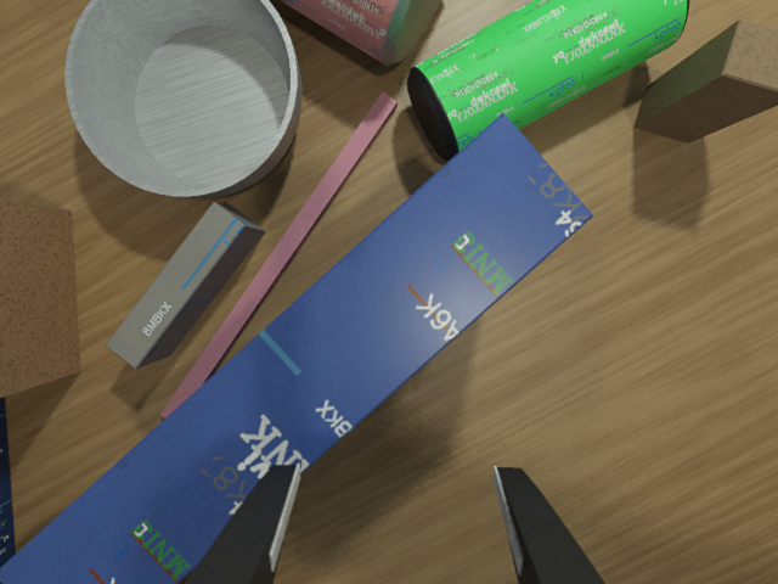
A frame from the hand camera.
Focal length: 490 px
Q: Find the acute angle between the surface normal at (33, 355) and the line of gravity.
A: 90 deg.
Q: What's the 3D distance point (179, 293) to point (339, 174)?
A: 108 millimetres.
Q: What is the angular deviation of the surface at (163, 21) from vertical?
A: 23 deg.
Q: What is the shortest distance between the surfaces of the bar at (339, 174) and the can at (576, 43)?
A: 9 millimetres.
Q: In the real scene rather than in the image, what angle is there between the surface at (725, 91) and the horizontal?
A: 90 deg.
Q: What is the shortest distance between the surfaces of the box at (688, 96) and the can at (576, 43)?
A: 10 millimetres.
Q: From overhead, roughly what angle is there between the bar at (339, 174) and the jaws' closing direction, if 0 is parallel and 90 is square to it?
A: 55 deg.
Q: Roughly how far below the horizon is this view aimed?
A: 87 deg.
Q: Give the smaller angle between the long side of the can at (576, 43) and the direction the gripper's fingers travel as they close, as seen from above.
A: 28 deg.
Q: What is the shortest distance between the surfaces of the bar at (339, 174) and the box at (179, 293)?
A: 11 millimetres.
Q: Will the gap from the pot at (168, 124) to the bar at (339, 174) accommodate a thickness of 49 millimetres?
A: Nope.
